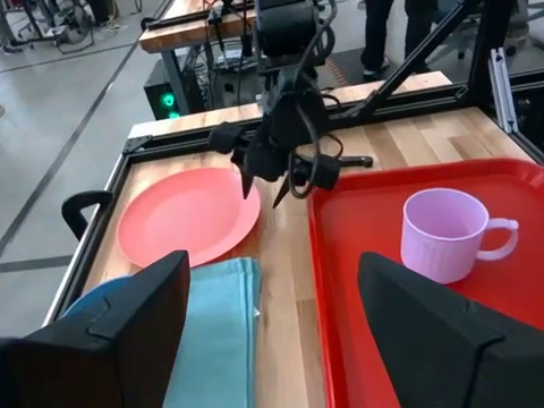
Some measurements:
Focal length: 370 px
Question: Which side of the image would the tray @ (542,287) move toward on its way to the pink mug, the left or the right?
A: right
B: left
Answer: B

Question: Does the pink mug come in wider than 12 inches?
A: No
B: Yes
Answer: A

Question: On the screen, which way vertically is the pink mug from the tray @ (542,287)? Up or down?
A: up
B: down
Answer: A

